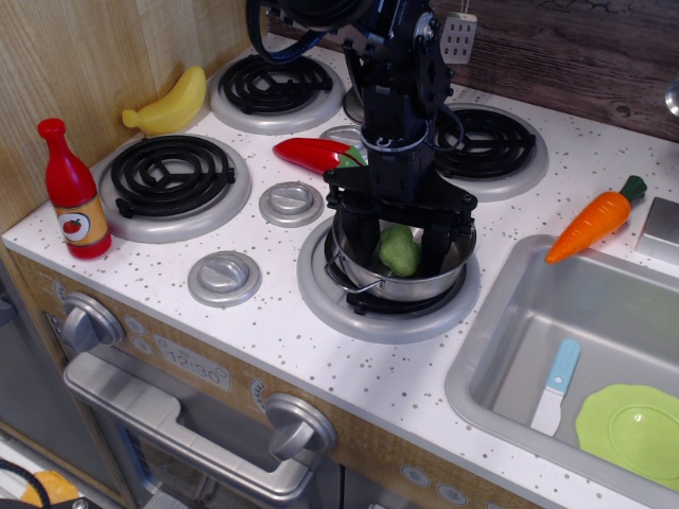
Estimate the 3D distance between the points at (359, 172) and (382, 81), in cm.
8.3
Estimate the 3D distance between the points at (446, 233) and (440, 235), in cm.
0.4
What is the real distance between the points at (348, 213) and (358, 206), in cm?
0.9
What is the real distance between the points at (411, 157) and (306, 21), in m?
0.13
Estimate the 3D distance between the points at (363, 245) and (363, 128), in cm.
9.6
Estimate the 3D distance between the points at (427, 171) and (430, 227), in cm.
3.6
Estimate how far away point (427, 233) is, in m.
0.41
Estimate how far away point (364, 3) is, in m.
0.25
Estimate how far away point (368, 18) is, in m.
0.28
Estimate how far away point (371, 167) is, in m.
0.39
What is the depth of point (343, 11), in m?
0.26
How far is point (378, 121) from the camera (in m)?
0.36
